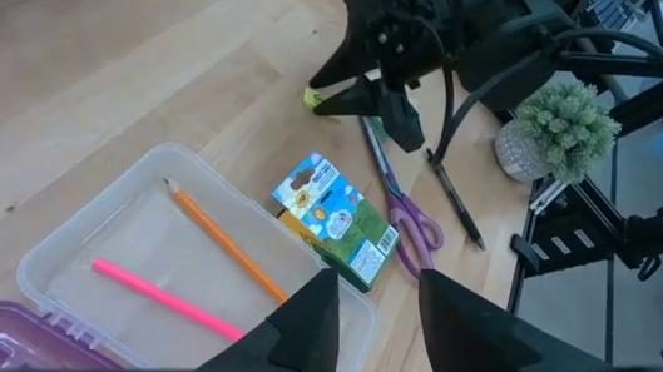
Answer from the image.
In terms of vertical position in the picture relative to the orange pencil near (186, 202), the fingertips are further down.
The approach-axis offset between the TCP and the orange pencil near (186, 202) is 19.4 centimeters.
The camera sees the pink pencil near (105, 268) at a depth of 25.5 centimeters.
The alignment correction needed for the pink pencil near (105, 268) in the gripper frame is 16.1 centimeters left and 6.2 centimeters down.
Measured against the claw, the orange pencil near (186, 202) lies left.
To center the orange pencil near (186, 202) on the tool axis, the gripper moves 13.0 centimeters left and 3.8 centimeters down.
